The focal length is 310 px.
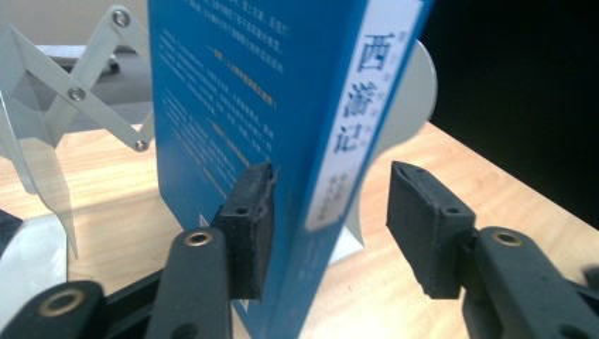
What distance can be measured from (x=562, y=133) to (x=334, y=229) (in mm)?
793

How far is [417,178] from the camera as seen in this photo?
0.289 feet

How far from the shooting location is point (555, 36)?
64.5 centimetres

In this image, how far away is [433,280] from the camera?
76 mm

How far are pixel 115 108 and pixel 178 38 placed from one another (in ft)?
5.071

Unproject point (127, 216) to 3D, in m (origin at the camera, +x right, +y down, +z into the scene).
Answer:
(-0.141, 0.040, 0.251)

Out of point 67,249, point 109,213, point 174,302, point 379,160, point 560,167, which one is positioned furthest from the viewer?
point 560,167

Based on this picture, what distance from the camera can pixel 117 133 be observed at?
0.237 metres

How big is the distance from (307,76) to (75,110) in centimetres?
20.2

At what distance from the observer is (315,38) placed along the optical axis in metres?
0.081

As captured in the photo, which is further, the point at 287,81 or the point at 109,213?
the point at 109,213

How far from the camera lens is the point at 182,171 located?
206 mm

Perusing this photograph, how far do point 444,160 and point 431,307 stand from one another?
0.239 m

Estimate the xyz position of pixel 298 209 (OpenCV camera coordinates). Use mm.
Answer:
(0, 14, 108)

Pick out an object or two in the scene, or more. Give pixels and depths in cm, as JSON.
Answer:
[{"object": "blue book", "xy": [283, 106], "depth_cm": 10.0}]

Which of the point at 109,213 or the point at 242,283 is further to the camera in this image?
the point at 109,213

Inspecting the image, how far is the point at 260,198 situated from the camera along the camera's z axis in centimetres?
7.9

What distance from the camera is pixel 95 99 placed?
21.4 cm
